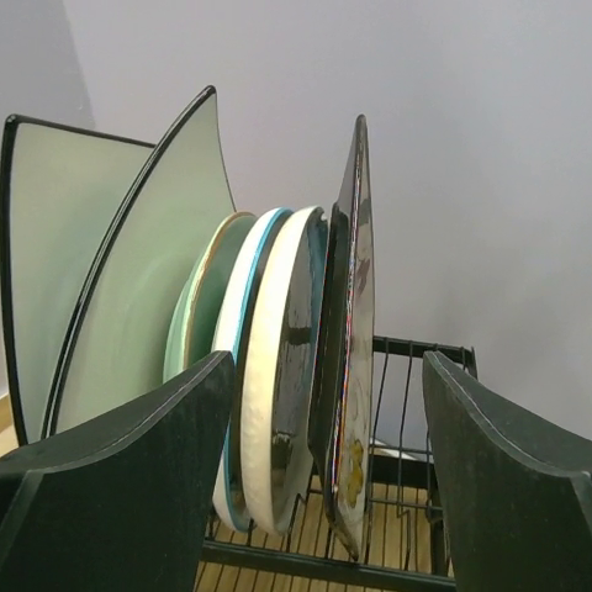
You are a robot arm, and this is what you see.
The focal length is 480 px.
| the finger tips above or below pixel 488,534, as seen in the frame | above |
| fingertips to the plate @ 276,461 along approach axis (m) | 0.009 |
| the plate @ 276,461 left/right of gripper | left |
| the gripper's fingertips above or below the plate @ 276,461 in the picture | above |
